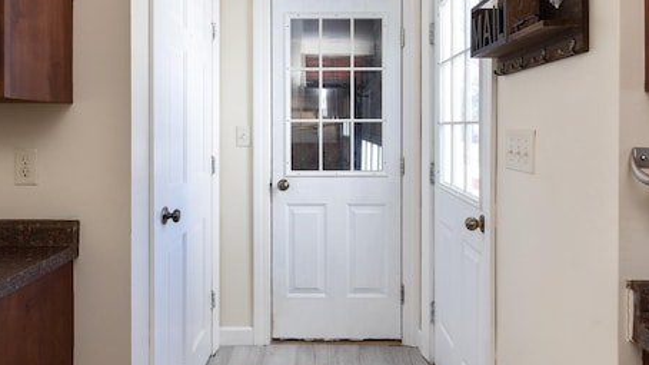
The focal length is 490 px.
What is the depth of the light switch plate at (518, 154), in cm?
142.8
